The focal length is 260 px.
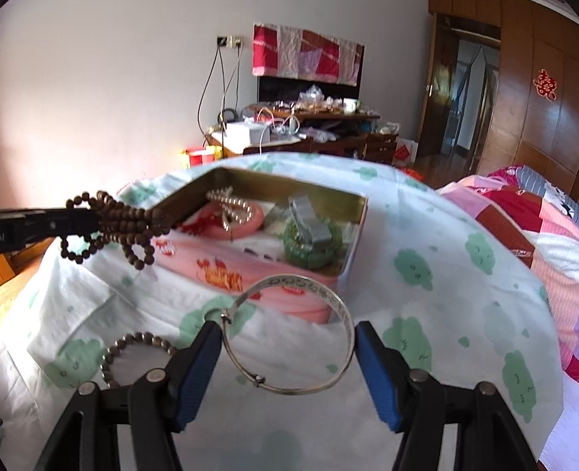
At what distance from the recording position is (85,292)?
172 millimetres

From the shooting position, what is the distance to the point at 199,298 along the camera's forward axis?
0.197 meters

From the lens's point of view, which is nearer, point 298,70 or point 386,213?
point 386,213

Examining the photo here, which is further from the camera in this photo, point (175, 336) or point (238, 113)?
point (238, 113)

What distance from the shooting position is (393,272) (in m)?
0.235

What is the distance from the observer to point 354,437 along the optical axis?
0.111 m

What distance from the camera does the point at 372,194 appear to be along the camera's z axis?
37.1 cm

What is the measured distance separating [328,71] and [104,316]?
187.9 cm

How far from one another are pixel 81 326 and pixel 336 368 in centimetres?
20.2

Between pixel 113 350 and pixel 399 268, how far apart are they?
26.5 centimetres

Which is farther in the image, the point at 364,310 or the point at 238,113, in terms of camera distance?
the point at 238,113

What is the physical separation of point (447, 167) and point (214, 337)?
371.3 centimetres

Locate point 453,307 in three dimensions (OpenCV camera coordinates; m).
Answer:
(0.155, 0.063, 0.195)

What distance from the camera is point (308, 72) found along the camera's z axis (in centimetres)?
144.1

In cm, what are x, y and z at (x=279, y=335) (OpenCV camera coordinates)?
(-0.7, 7.2, 17.4)

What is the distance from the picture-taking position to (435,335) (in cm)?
17.2

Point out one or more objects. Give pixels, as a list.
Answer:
- small dark bead bracelet (134,339)
- silver bangle (342,310)

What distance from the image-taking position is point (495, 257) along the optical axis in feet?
0.817
